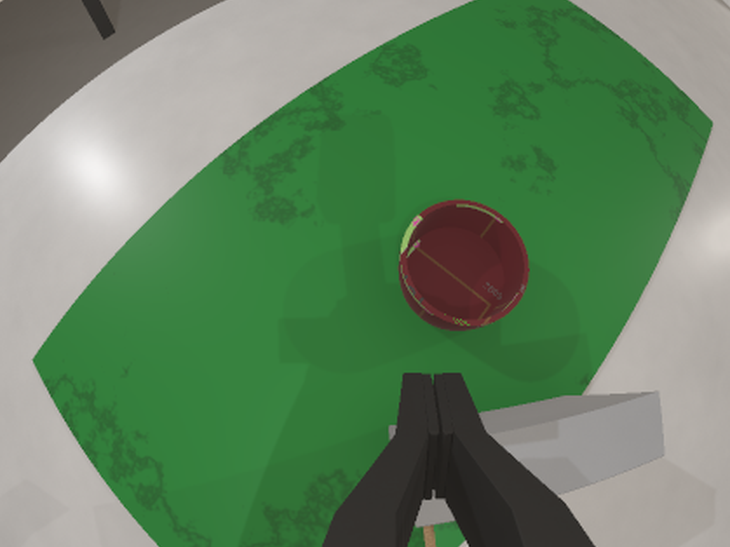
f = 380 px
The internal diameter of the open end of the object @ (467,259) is 0.063 m.
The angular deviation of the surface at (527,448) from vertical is 90°.
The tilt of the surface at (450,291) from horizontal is 0°.
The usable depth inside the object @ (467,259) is 0.026 m.
